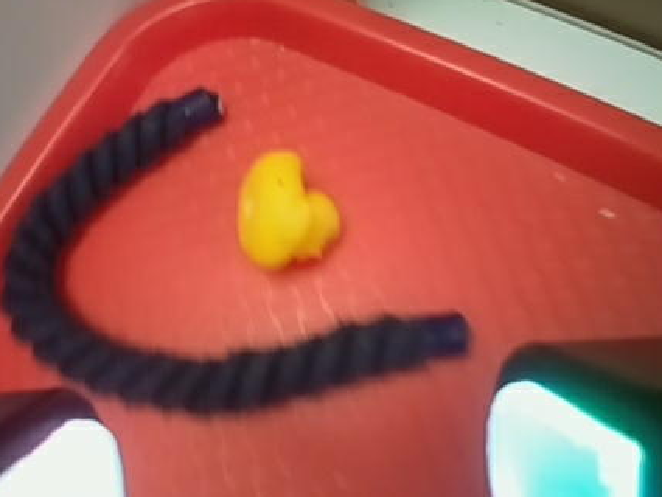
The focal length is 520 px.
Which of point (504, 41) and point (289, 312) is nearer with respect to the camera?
point (289, 312)

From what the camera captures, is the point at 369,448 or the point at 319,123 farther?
the point at 319,123

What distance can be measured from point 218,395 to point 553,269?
0.108 m

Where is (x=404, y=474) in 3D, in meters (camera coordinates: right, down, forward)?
(0.021, 0.065, 0.147)

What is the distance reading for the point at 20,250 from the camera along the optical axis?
0.163 meters

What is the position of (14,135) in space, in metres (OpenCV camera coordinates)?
(-0.109, -0.039, 0.168)

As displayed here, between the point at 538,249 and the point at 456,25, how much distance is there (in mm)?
94

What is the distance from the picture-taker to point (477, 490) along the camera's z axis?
14.5 cm

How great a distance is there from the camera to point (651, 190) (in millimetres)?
160

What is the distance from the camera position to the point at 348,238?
168 mm

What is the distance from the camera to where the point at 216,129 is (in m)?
0.182

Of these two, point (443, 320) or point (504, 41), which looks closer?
point (443, 320)

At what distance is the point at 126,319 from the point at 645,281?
0.165m

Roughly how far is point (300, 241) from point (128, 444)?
0.083m

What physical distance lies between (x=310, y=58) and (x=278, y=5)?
2.1 cm

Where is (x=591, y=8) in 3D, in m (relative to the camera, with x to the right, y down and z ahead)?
(0.097, -0.089, 0.187)

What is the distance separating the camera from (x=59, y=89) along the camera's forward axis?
0.574 feet

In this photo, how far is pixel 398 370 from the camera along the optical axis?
0.502 feet

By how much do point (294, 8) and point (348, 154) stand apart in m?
0.055

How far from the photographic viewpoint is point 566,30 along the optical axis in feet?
0.631

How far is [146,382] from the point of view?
15.0cm
